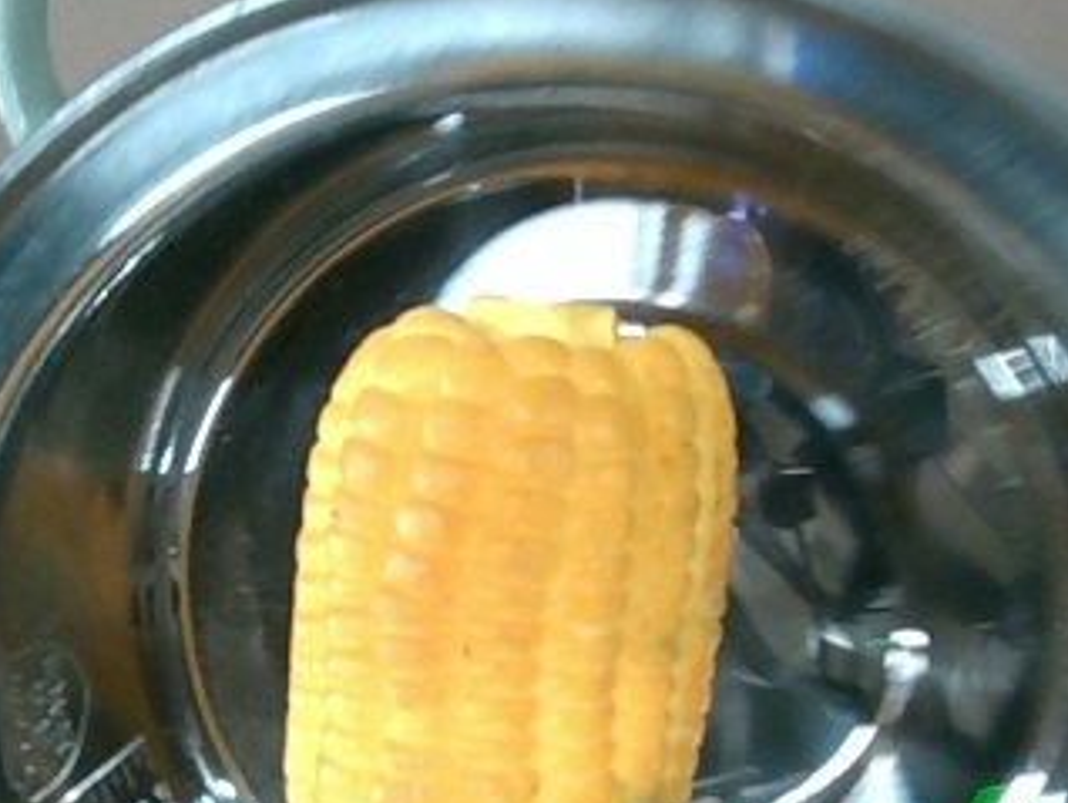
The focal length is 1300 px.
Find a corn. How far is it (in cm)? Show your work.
Pixel: (515, 535)
Opposite edges: (287, 756), (689, 781)
Span in the image = sqrt((689 - 287)**2 + (781 - 756)**2) = 403 px
Physical span ~ 4.7 cm
Depth = focal length * physical span / span in the image = 1300 * 4.7 / 403 = 15.2 cm
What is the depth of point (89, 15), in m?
0.323
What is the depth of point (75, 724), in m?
0.205
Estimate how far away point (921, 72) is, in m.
0.178
